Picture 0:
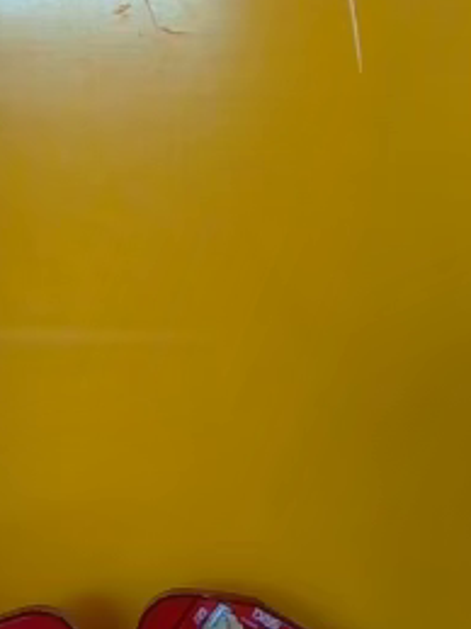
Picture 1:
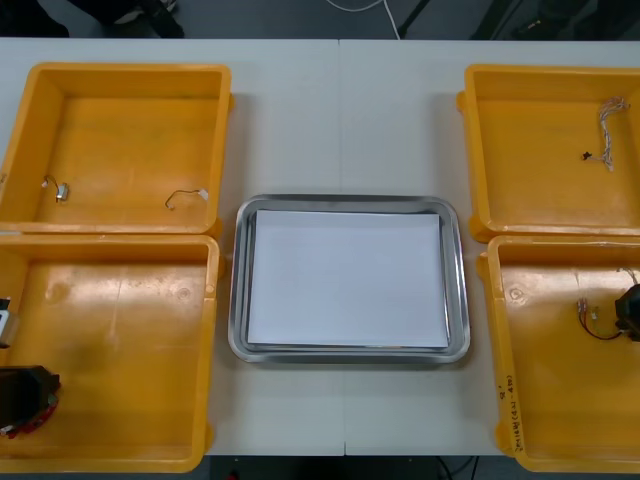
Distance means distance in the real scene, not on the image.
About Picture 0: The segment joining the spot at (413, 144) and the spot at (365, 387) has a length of 28 mm.
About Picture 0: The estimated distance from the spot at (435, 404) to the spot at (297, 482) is 19 mm.
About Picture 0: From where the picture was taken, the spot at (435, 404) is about 110 mm away.
